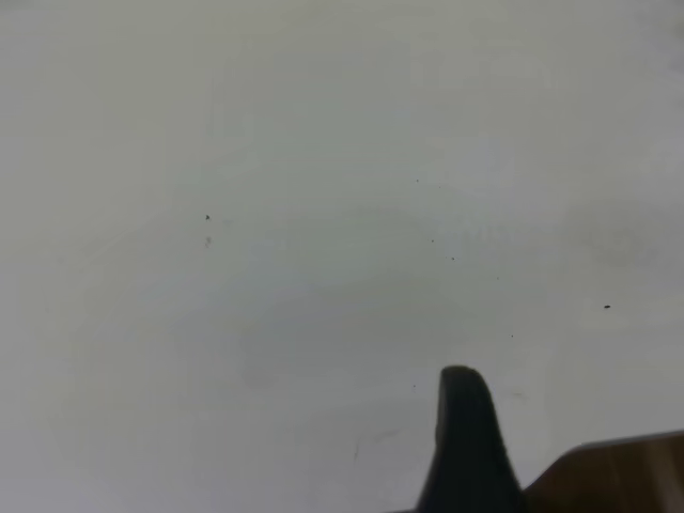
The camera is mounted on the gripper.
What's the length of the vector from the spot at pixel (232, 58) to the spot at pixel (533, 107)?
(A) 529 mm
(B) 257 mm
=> (B)
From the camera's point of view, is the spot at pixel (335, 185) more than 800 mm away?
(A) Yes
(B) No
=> (B)
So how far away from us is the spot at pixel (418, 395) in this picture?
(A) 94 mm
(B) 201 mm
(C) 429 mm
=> (C)
